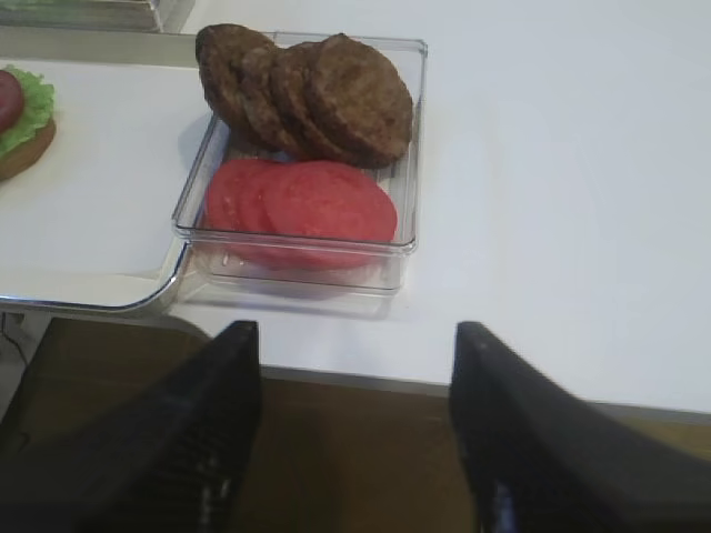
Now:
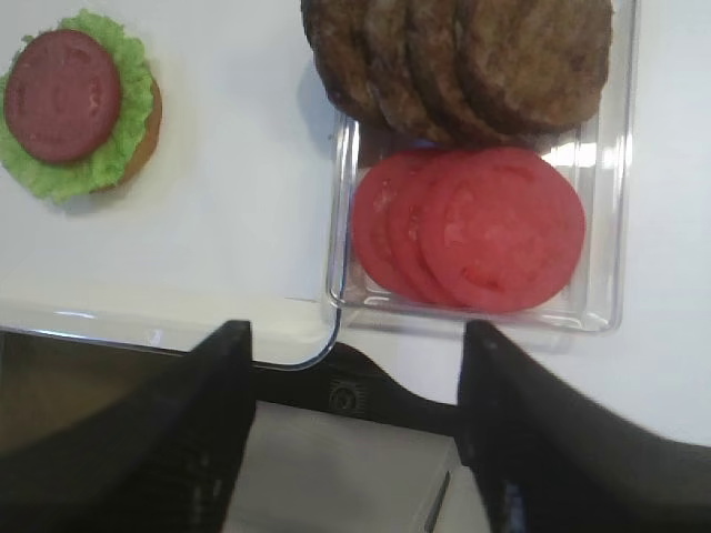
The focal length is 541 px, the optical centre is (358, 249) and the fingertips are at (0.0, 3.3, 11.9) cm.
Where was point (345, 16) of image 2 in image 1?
[228, 51]
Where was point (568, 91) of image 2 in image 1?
[383, 134]
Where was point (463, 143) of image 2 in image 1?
[305, 150]
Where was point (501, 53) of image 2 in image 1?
[335, 87]
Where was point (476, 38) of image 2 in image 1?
[317, 72]
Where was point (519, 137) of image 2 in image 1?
[348, 153]
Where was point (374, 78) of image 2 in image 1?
[243, 89]
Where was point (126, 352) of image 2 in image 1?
out of view
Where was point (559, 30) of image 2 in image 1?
[376, 98]
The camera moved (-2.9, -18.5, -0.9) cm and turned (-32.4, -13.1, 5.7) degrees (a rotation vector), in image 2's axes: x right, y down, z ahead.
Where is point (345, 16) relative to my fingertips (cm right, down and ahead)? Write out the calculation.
Same point in image 1: (228, 51)
Lens distortion: small
Corrected for the turn = (228, 51) rotated by (32.4, 13.1, -5.7) degrees = (277, -413)
Disparity in y = -413 - 16 = -429 px
Pixels from centre = -413 - 249 = -662 px
Depth = (focal length * move down - pixels from centre * move ahead) / disparity = (541 * (-18.5) - (-662) * (-0.9)) / (-429) = (-10008.5 - 595.8) / (-429) = -10604.3 / (-429) = 24.7 cm
Right of the camera = (x - centre x) * depth / focal length = (345 - 358) * 24.7 / 541 = -0.6 cm
Down from the camera = (y - centre y) * depth / focal length = (16 - 249) * 24.7 / 541 = -10.6 cm
Offset = (right, down, depth) - fingertips = (-0.6, -10.6, 24.7) - (0.0, 3.3, 11.9) = (-0.6, -13.9, 12.8) cm
Between the fingers? no
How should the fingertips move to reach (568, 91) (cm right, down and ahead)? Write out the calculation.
Same point in image 1: (383, 134)
Lens distortion: small
Corrected for the turn = (383, 134) rotated by (32.4, 13.1, -5.7) degrees = (512, -310)
Disparity in y = -310 - 91 = -401 px
Pixels from centre = -310 - 249 = -559 px
Depth = (focal length * move down - pixels from centre * move ahead) / disparity = (541 * (-18.5) - (-559) * (-0.9)) / (-401) = (-10008.5 - 503.1) / (-401) = -10511.6 / (-401) = 26.2 cm
Right of the camera = (x - centre x) * depth / focal length = (568 - 358) * 26.2 / 541 = 10.2 cm
Down from the camera = (y - centre y) * depth / focal length = (91 - 249) * 26.2 / 541 = -7.7 cm
Offset = (right, down, depth) - fingertips = (10.2, -7.7, 26.2) - (0.0, 3.3, 11.9) = (10.2, -11.0, 14.3) cm
Between the fingers? no
